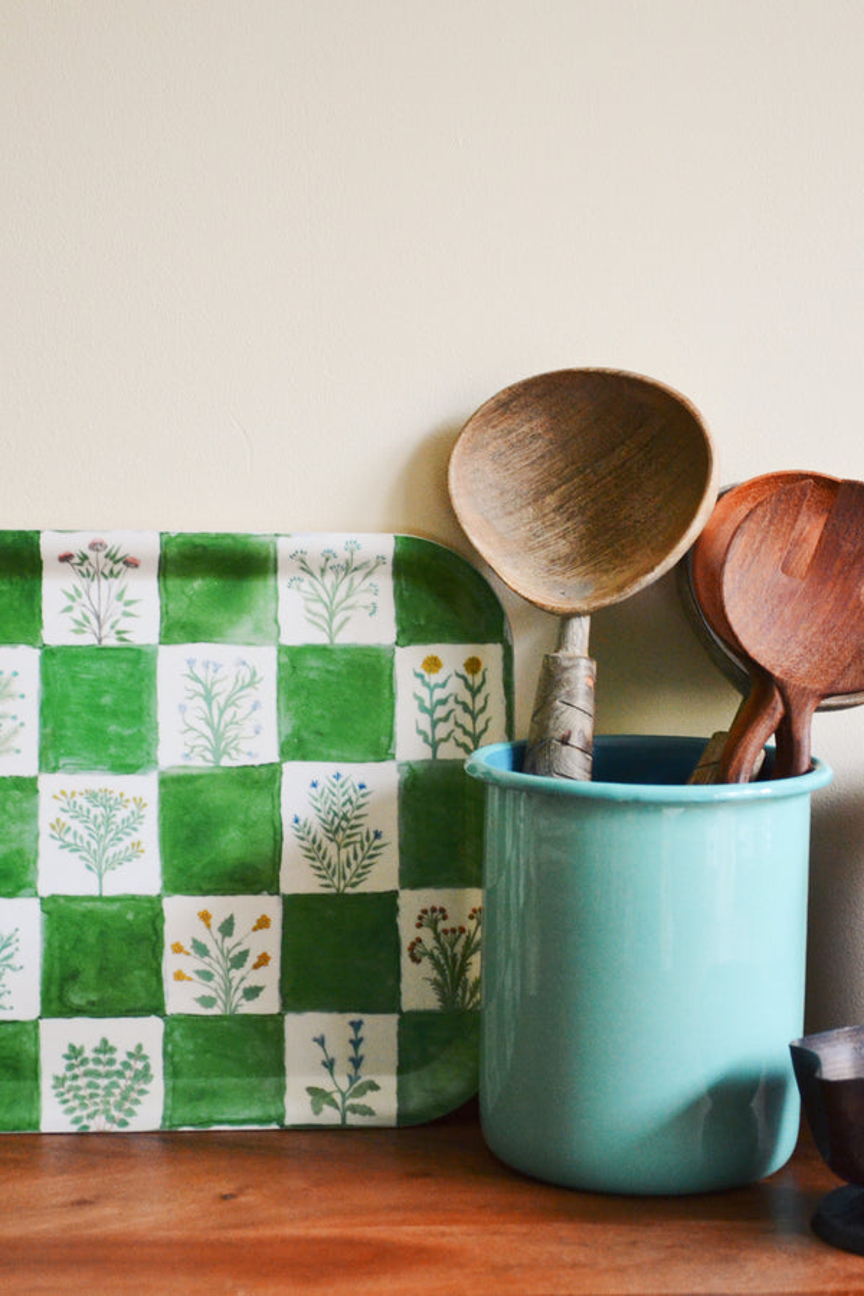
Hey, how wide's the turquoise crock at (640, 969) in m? 0.126 m
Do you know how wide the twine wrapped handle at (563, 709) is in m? 0.025 m
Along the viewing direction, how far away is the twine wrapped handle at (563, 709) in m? 0.740 m
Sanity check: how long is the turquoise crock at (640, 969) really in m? 0.178 m
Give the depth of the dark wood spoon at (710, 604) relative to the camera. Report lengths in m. 0.755 m
